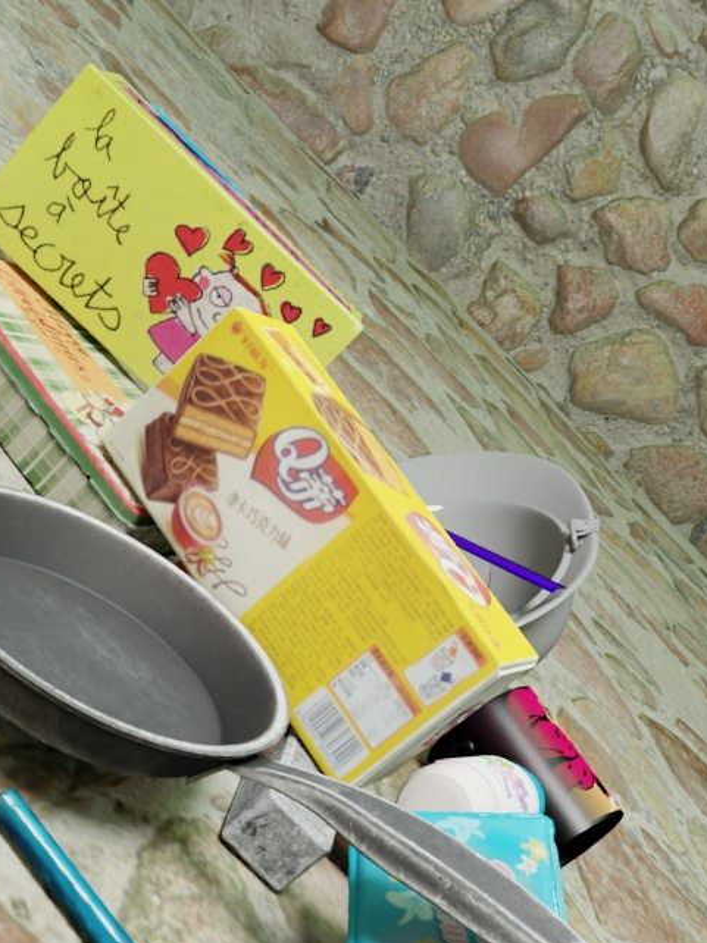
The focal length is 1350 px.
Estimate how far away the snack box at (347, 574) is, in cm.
68.8
